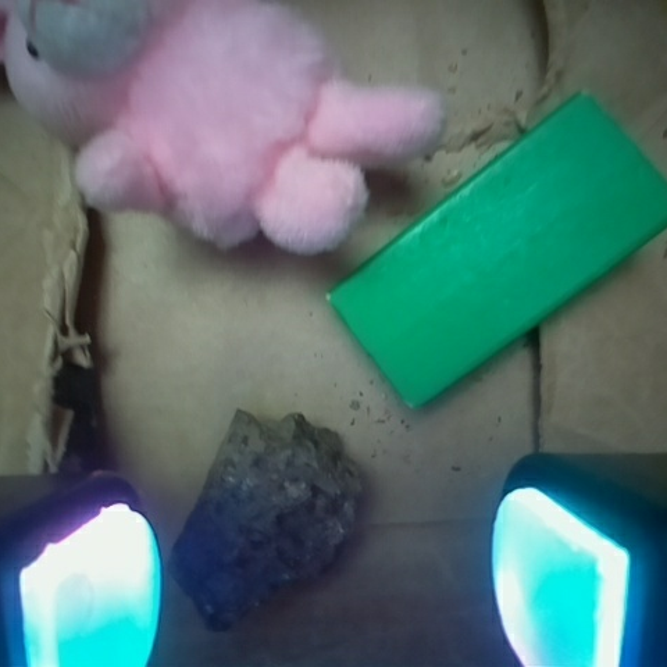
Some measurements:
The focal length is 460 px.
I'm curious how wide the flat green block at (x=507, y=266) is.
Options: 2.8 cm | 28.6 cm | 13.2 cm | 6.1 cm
2.8 cm

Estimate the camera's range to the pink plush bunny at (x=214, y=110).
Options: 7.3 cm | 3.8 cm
7.3 cm

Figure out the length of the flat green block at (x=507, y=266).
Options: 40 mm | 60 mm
60 mm

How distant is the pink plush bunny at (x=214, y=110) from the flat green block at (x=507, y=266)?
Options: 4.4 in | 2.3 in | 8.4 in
2.3 in

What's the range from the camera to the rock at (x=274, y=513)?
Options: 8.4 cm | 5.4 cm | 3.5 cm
8.4 cm

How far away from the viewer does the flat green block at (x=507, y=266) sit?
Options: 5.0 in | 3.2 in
3.2 in

